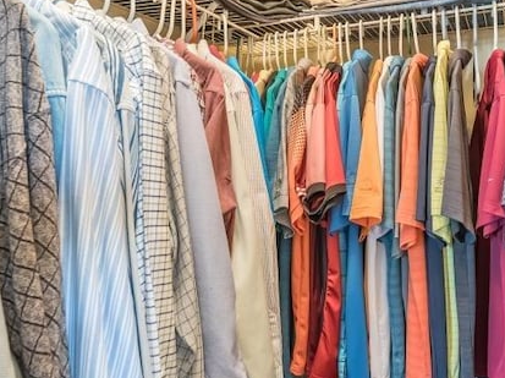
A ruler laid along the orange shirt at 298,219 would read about 78 cm.
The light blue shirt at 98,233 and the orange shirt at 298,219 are 62 cm apart.
